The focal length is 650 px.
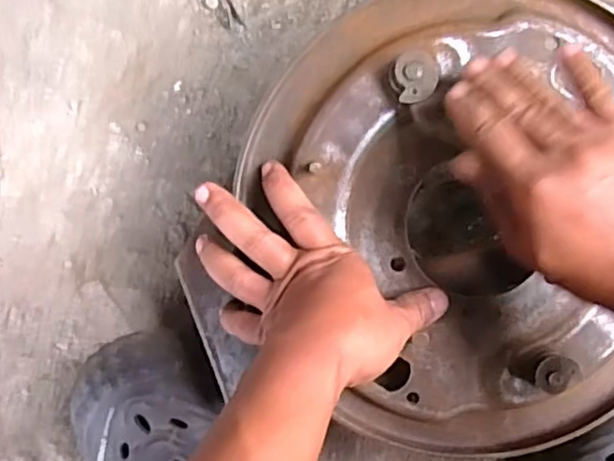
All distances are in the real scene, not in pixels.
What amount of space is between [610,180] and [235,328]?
0.24 meters

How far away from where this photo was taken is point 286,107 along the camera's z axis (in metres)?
0.41

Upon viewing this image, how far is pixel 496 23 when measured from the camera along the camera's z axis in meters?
0.39

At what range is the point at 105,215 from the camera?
53.3 centimetres

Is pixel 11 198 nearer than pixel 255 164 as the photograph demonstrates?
No

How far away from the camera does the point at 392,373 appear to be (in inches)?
16.66

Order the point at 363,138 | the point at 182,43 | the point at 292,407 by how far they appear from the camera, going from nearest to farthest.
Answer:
the point at 292,407, the point at 363,138, the point at 182,43

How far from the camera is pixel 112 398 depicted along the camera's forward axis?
0.48 m

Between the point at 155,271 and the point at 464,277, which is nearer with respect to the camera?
the point at 464,277

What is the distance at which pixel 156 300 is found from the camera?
0.53m

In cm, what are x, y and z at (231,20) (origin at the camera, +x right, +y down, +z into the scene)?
(-5.6, -15.8, 49.6)

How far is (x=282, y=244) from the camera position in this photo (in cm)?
39.3

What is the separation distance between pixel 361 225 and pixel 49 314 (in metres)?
0.28

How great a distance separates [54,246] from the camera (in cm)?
53.9

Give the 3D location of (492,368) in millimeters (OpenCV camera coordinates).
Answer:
(121, 90, 415)

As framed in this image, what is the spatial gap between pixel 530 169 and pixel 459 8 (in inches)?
5.40

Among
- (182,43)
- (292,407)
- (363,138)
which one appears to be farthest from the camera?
(182,43)

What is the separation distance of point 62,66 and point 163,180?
114 mm

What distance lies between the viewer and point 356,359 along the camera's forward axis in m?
0.33

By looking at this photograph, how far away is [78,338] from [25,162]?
0.14m

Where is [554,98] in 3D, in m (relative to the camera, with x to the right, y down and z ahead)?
(0.130, -0.069, 0.333)

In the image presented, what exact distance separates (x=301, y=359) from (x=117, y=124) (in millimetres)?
295

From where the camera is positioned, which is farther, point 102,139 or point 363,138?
point 102,139
